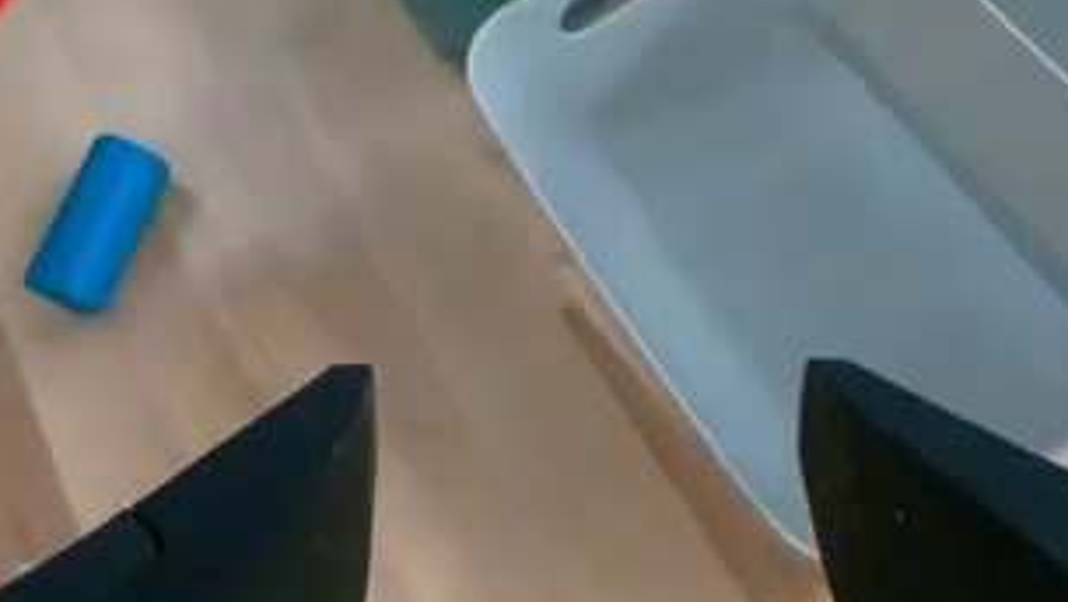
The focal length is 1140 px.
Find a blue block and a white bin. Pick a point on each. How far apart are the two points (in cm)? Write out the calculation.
Blue block: pixel (110, 204), depth ≈ 41.2 cm
White bin: pixel (842, 187), depth ≈ 39.7 cm
Difference across the image ≈ 26.2 cm
Depth difference = 41.2 - 39.7 = 1.5 cm
Total distance = √(difference across the image² + depth difference²) = √(26.2² + 1.5²) = 26.2 cm
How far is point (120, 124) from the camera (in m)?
0.458
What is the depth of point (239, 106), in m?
0.452
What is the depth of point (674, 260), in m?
0.395
